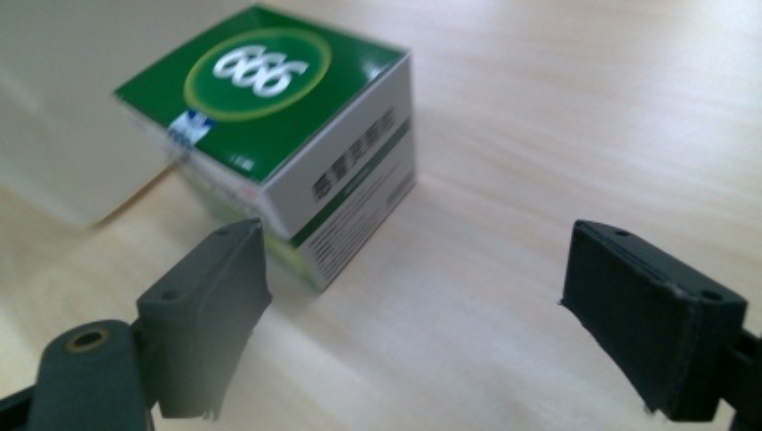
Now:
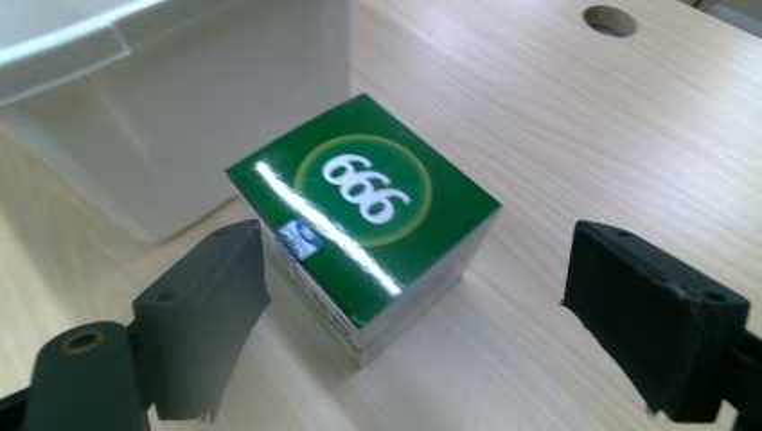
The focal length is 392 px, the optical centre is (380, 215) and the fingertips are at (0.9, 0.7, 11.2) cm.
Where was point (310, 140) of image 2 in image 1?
[200, 49]
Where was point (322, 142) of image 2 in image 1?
[213, 47]
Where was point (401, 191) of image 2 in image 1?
[298, 61]
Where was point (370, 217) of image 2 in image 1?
[264, 91]
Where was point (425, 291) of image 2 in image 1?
[352, 168]
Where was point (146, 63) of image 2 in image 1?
out of view
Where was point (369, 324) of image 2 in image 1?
[271, 177]
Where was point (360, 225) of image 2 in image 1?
[253, 101]
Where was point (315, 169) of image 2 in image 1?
[206, 71]
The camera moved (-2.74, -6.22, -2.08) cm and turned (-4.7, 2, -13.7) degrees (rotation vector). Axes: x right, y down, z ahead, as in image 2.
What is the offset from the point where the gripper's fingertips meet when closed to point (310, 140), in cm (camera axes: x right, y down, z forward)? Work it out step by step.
Match in image 1: (200, 49)
Lens distortion: small
With the camera's turn undone = (200, 49) rotated by (4.7, -2, 13.7) degrees = (226, -36)
Disparity in y = -36 − 140 = -176 px
Pixels from centre = -36 − 215 = -251 px
Depth = (focal length × move down − pixels from centre × move ahead) ÷ disparity = (392 × (-6.22) − (-251) × (-2.08)) ÷ (-176) = (-2438.24 − 522.08) ÷ (-176) = -2960.32 ÷ (-176) = 16.8 cm
Right of the camera = (x − centre x) × depth ÷ focal length = (310 − 380) × 16.8 ÷ 392 = -3.0 cm
Down from the camera = (y − centre y) × depth ÷ focal length = (140 − 215) × 16.8 ÷ 392 = -3.2 cm
From the fingertips = (right, down, depth) − fingertips = (-3.0, -3.2, 16.8) − (0.9, 0.7, 11.2) = (-3.9, -3.9, 5.6) cm
Is that point where the fingertips would close? no
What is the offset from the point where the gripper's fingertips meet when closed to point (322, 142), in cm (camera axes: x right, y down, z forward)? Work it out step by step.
Match in image 1: (213, 47)
Lens distortion: small
With the camera's turn undone = (213, 47) rotated by (4.7, -2, 13.7) degrees = (240, -34)
Disparity in y = -34 − 142 = -176 px
Pixels from centre = -34 − 215 = -249 px
Depth = (focal length × move down − pixels from centre × move ahead) ÷ disparity = (392 × (-6.22) − (-249) × (-2.08)) ÷ (-176) = (-2438.24 − 517.92) ÷ (-176) = -2956.16 ÷ (-176) = 16.8 cm
Right of the camera = (x − centre x) × depth ÷ focal length = (322 − 380) × 16.8 ÷ 392 = -2.5 cm
Down from the camera = (y − centre y) × depth ÷ focal length = (142 − 215) × 16.8 ÷ 392 = -3.1 cm
From the fingertips = (right, down, depth) − fingertips = (-2.5, -3.1, 16.8) − (0.9, 0.7, 11.2) = (-3.4, -3.8, 5.6) cm
Is that point where the fingertips would close? no
